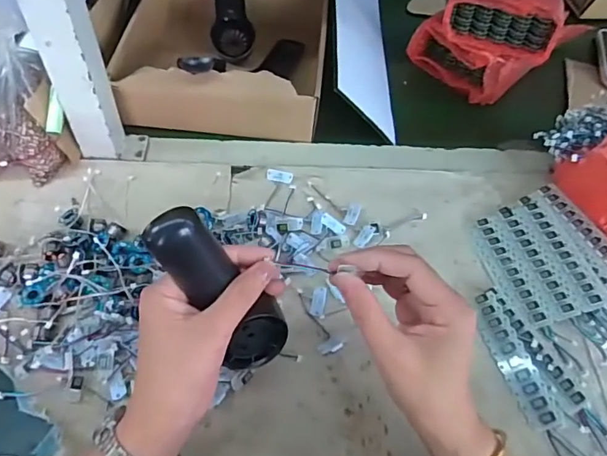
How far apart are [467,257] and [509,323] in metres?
0.081

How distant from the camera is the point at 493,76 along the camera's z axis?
2.032 feet

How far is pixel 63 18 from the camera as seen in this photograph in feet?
1.323

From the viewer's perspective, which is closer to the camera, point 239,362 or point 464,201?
point 239,362

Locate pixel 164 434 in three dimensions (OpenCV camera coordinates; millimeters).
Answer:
(-92, 135, 332)

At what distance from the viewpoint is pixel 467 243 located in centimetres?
54.4

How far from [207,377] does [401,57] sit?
0.559m

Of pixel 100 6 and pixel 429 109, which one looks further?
pixel 429 109

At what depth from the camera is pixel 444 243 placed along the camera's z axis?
544mm

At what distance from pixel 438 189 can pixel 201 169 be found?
10.99 inches

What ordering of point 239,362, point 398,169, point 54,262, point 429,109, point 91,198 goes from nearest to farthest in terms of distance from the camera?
1. point 239,362
2. point 54,262
3. point 91,198
4. point 398,169
5. point 429,109

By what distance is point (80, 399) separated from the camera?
0.423m

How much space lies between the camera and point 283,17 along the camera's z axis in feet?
2.293

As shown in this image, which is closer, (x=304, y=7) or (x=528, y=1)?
(x=528, y=1)

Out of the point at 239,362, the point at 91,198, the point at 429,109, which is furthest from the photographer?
the point at 429,109

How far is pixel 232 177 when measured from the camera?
56.1cm

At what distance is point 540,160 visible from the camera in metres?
0.628

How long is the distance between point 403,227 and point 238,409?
25.7cm

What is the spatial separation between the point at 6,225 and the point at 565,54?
0.814 meters

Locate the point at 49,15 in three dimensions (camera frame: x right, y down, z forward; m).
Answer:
(-0.216, -0.181, 0.399)

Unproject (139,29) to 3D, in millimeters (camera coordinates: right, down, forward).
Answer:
(-242, -293, 696)

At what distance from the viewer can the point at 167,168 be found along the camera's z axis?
0.561 m

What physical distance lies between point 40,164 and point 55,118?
59mm
